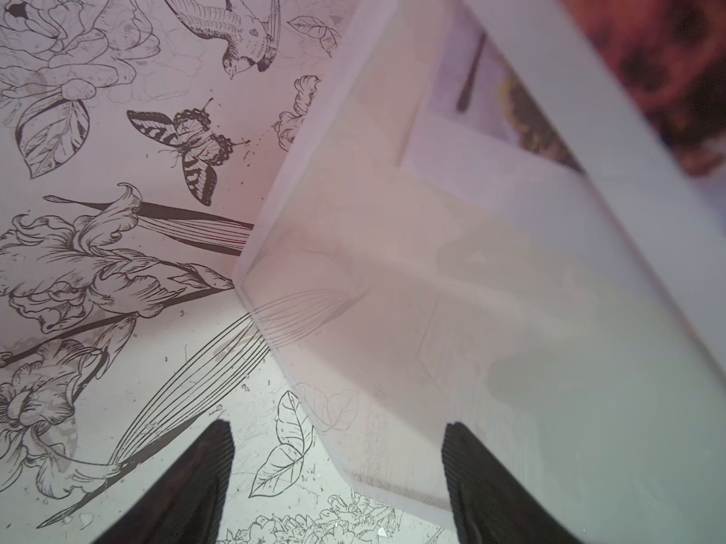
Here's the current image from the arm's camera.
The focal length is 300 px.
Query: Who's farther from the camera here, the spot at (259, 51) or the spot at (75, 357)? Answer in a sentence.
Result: Of the spot at (259, 51) and the spot at (75, 357), the one farther from the camera is the spot at (259, 51).
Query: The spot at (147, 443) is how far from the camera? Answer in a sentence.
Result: The range from the camera to the spot at (147, 443) is 191 mm.
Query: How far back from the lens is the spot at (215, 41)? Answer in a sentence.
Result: The camera is separated from the spot at (215, 41) by 271 mm.
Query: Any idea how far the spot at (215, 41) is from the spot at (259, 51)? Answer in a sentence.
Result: The vector from the spot at (215, 41) to the spot at (259, 51) has a length of 40 mm.
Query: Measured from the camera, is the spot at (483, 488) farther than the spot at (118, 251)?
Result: nope
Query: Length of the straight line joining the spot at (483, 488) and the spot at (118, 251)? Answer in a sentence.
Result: distance from the spot at (483, 488) to the spot at (118, 251) is roughly 254 mm
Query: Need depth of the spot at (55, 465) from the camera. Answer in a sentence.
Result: The camera sees the spot at (55, 465) at a depth of 174 mm.
